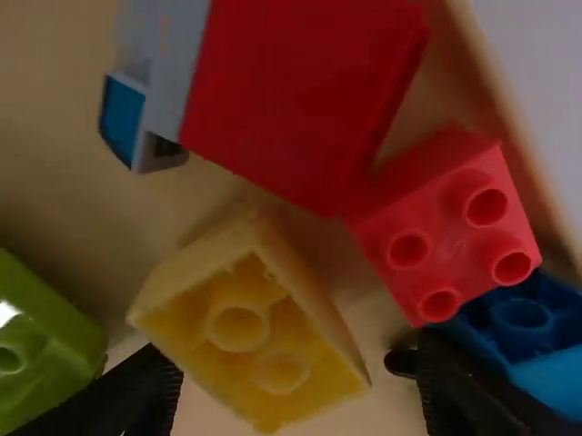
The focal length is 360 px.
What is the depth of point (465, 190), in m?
0.068
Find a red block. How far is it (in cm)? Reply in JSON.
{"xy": [446, 227], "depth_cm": 7.2}
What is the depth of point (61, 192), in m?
0.088
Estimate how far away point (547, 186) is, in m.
0.094
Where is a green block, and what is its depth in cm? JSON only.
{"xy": [36, 344], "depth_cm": 8.1}
